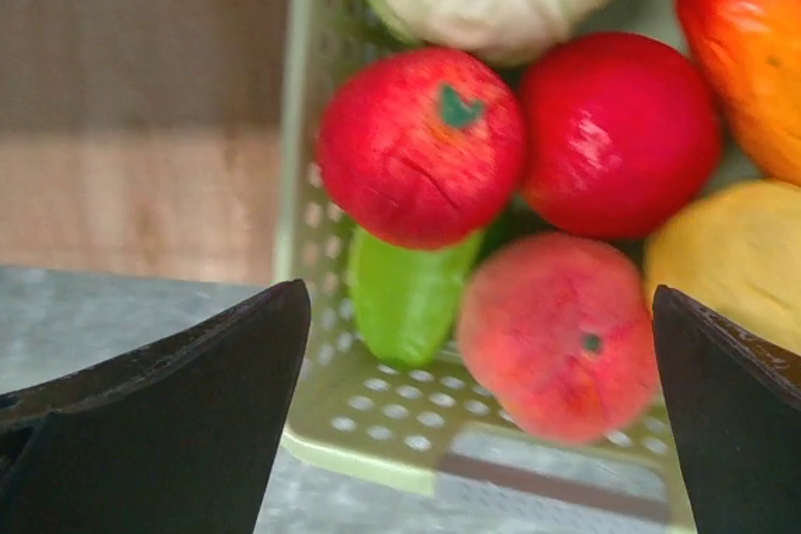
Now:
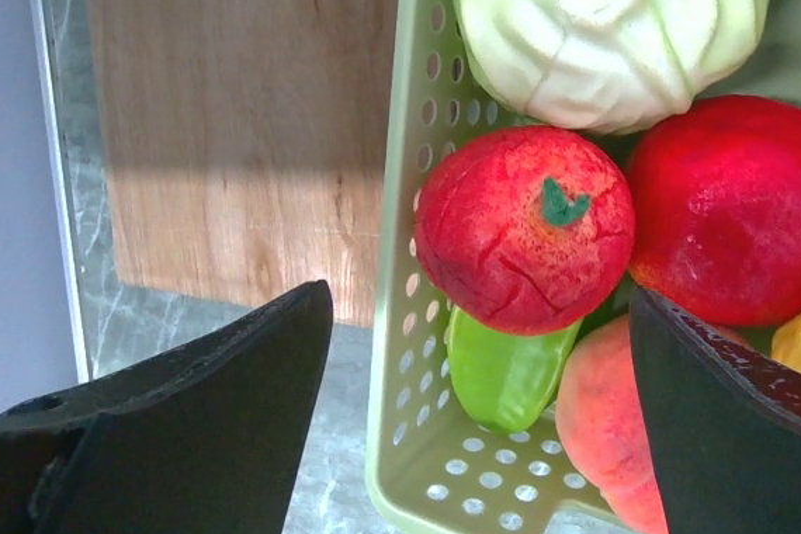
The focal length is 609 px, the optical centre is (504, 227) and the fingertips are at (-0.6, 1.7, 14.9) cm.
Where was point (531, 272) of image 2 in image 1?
[431, 170]
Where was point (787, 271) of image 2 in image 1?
[657, 182]
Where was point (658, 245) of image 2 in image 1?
[546, 159]
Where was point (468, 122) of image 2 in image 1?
[363, 61]
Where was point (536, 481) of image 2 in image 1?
[439, 409]
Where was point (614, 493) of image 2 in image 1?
[513, 397]
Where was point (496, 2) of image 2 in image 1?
out of view
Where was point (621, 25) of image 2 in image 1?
out of view
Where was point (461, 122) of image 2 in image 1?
[357, 60]
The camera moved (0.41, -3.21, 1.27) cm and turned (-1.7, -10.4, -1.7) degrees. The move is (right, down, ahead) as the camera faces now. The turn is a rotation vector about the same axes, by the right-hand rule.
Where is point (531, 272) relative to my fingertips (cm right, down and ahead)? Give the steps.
Match in image 1: (431, 170)
Lens distortion: small
With the camera's turn undone = (431, 170) rotated by (1.7, 10.4, 1.7) degrees = (544, 151)
Shift in y = 151 - 272 = -121 px
Pixels from centre = 151 - 227 = -76 px
Depth = (focal length · move down - pixels from centre · move ahead) / shift = (609 · (-3.21) - (-76) · 1.27) / (-121) = (-1954.89 - (-96.52)) / (-121) = -1858.37 / (-121) = 15.4 cm
Right of the camera = (x - centre x) · depth / focal length = (531 - 504) · 15.4 / 609 = 0.7 cm
Down from the camera = (y - centre y) · depth / focal length = (272 - 227) · 15.4 / 609 = 1.1 cm
Offset = (right, down, depth) - fingertips = (0.7, 1.1, 15.4) - (-0.6, 1.7, 14.9) = (1.3, -0.6, 0.5) cm
Between the fingers? maybe
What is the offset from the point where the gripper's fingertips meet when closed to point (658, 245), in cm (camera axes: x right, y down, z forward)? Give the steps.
Match in image 1: (546, 159)
Lens distortion: small
With the camera's turn undone = (546, 159) rotated by (1.7, 10.4, 1.7) degrees = (662, 141)
Shift in y = 141 - 245 = -104 px
Pixels from centre = 141 - 227 = -86 px
Depth = (focal length · move down - pixels from centre · move ahead) / shift = (609 · (-3.21) - (-86) · 1.27) / (-104) = (-1954.89 - (-109.22)) / (-104) = -1845.67 / (-104) = 17.7 cm
Right of the camera = (x - centre x) · depth / focal length = (658 - 504) · 17.7 / 609 = 4.5 cm
Down from the camera = (y - centre y) · depth / focal length = (245 - 227) · 17.7 / 609 = 0.5 cm
Offset = (right, down, depth) - fingertips = (4.5, 0.5, 17.7) - (-0.6, 1.7, 14.9) = (5.1, -1.2, 2.8) cm
Between the fingers? no
